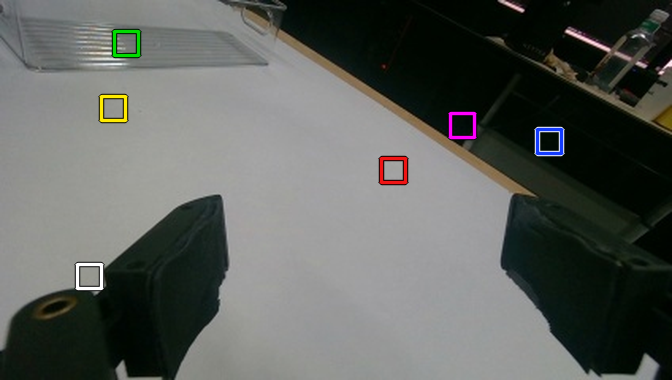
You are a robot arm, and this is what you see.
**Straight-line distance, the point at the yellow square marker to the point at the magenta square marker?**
1.654m

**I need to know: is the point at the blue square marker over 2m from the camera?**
no

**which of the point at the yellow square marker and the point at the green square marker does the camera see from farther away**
the point at the green square marker

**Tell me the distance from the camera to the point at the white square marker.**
0.163m

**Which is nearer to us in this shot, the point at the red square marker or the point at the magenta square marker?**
the point at the red square marker

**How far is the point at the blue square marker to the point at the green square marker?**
1.669m

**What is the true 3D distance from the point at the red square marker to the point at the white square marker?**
0.270m

